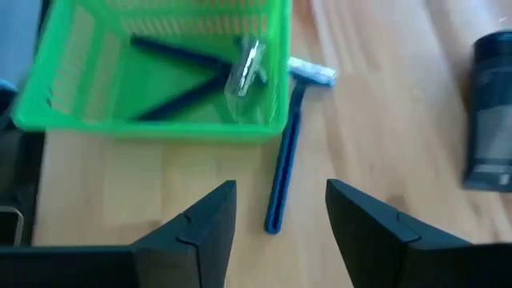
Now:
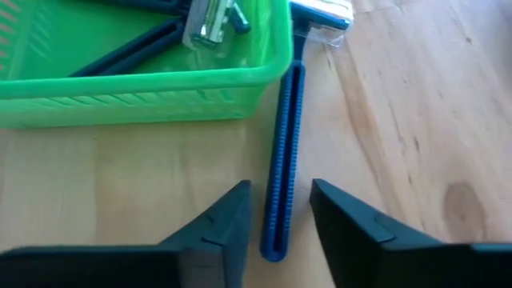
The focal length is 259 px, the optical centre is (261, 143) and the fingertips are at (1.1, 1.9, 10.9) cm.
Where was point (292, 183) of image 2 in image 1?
[287, 185]
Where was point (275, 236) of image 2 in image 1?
[274, 218]
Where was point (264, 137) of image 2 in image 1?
[272, 155]
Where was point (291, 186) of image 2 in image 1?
[286, 187]
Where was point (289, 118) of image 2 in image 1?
[288, 145]
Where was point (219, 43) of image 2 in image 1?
[246, 95]
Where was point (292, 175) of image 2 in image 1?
[287, 180]
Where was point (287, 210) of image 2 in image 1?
[283, 201]
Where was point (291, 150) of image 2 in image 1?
[288, 165]
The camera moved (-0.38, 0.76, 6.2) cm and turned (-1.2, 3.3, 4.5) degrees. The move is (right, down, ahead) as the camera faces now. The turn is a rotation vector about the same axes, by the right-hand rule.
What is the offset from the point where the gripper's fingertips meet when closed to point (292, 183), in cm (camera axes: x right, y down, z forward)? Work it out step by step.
Match in image 1: (287, 185)
Lens distortion: small
Without the rotation = (287, 185) rotated by (1.2, -3.3, -4.5) degrees = (275, 178)
Parallax in x = 275 − 292 = -17 px
Pixels from centre = 275 − 261 = 14 px
Depth = (focal length × move right − pixels from centre × move ahead) ÷ parallax = (259 × (-0.38) − 14 × 6.2) ÷ (-17) = (-98.42 − 86.8) ÷ (-17) = -185.22 ÷ (-17) = 10.9 cm
Right of the camera = (x − centre x) × depth ÷ focal length = (292 − 261) × 10.9 ÷ 259 = 1.3 cm
Down from the camera = (y − centre y) × depth ÷ focal length = (183 − 143) × 10.9 ÷ 259 = 1.7 cm
Offset = (right, down, depth) − fingertips = (1.3, 1.7, 10.9) − (1.1, 1.9, 10.9) = (0.2, -0.2, 0.0) cm
Would closing now pinch that exact spot? yes
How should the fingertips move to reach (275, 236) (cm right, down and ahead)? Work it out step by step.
Match in image 1: (274, 218)
Lens distortion: small
Without the rotation = (274, 218) rotated by (1.2, -3.3, -4.5) degrees = (265, 211)
Parallax in y = 211 − 236 = -25 px
Pixels from centre = 211 − 143 = 68 px
Depth = (focal length × move down − pixels from centre × move ahead) ÷ parallax = (259 × 0.76 − 68 × 6.2) ÷ (-25) = (196.84 − 421.6) ÷ (-25) = -224.76 ÷ (-25) = 9.0 cm
Right of the camera = (x − centre x) × depth ÷ focal length = (275 − 261) × 9.0 ÷ 259 = 0.5 cm
Down from the camera = (y − centre y) × depth ÷ focal length = (236 − 143) × 9.0 ÷ 259 = 3.2 cm
Offset = (right, down, depth) − fingertips = (0.5, 3.2, 9.0) − (1.1, 1.9, 10.9) = (-0.6, 1.3, -1.9) cm
Would closing now pinch that exact spot? yes
